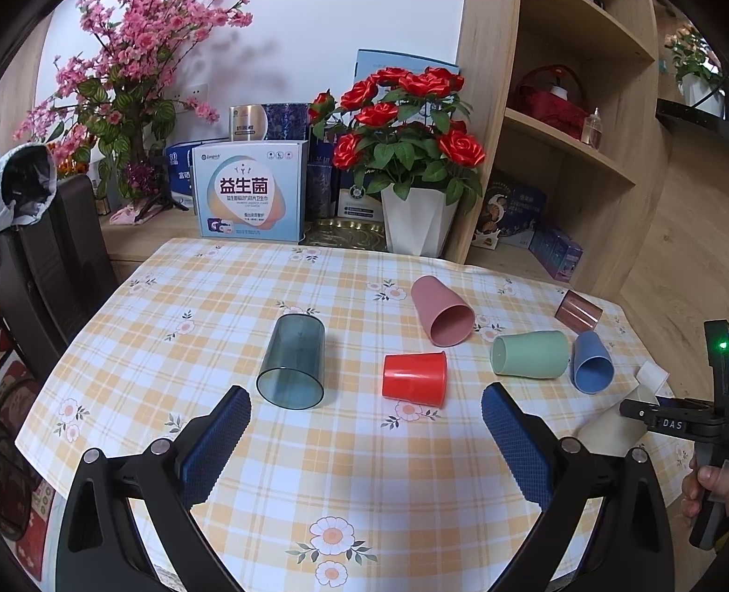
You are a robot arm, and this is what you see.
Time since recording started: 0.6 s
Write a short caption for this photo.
Colourful cups lie scattered on a checked tablecloth in front of a gripper.
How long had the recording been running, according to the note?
The recording had been running for 0.6 s.
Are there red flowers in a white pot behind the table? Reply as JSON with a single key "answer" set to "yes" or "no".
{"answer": "yes"}
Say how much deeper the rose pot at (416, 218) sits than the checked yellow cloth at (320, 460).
29.1cm
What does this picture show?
A two-jawed gripper faces a table with a checked, flowered cloth and several cups lying on their sides, with boxes, red roses and pink blossoms behind and a hand holding another gripper at the right.
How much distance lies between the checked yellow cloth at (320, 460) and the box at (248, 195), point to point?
56.9cm
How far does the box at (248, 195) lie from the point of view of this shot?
59.2cm
